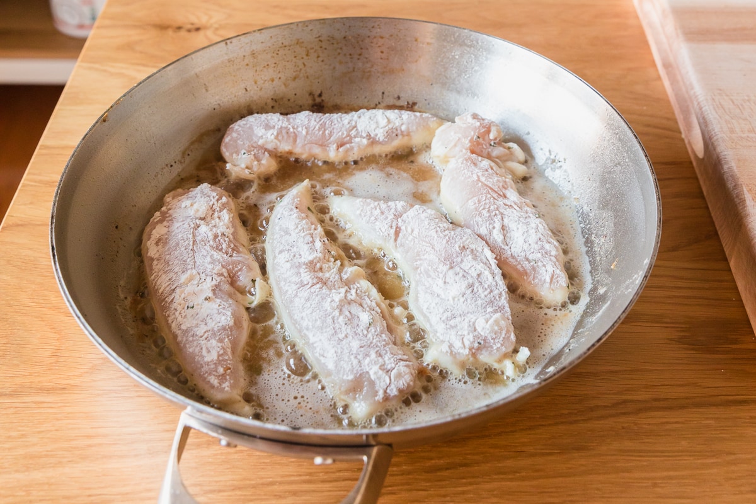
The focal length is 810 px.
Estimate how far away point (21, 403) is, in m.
0.345
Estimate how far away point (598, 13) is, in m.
0.540
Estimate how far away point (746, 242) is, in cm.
38.7
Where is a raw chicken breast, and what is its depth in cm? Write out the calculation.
Position in the image: (333, 312)
Edge pixels: (276, 205), (383, 407)
Span in pixels = √((383 - 276)² + (407 - 205)²) = 229 px
True span ≈ 10.4 cm
Depth = focal length × true span / span in pixels = 810 × 10.4 / 229 = 36.8 cm
